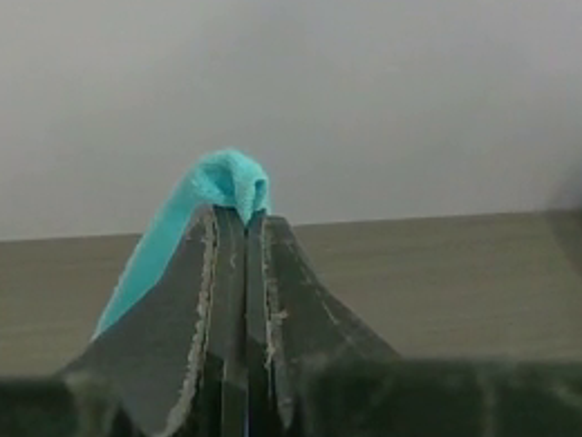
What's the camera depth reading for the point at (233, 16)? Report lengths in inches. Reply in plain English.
Seen from the camera, the point at (233, 16) lies at a depth of 30.4 inches.
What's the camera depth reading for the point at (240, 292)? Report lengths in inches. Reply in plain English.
Seen from the camera, the point at (240, 292) lies at a depth of 4.1 inches.
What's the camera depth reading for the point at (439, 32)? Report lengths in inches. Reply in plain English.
Seen from the camera, the point at (439, 32) lies at a depth of 32.9 inches.
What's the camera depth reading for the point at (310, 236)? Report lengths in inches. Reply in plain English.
Seen from the camera, the point at (310, 236) lies at a depth of 38.2 inches.
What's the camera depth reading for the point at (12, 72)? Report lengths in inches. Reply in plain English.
Seen from the camera, the point at (12, 72) lies at a depth of 30.0 inches.
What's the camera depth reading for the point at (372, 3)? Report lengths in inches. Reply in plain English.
Seen from the camera, the point at (372, 3) lies at a depth of 31.3 inches.
